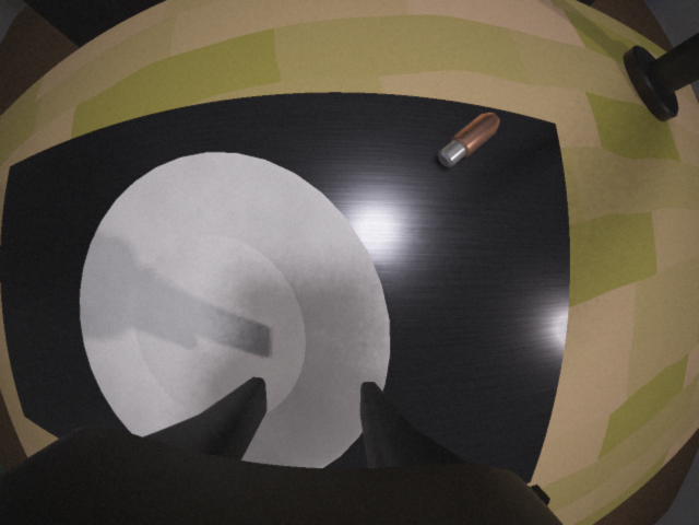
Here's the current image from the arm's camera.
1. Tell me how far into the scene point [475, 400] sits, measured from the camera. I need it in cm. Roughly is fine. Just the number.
15
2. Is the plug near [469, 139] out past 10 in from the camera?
nope
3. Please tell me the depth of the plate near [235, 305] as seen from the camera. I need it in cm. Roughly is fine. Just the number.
14
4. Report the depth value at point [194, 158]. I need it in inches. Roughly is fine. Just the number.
5
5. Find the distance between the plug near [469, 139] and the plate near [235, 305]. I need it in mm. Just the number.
151
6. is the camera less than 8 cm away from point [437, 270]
nope
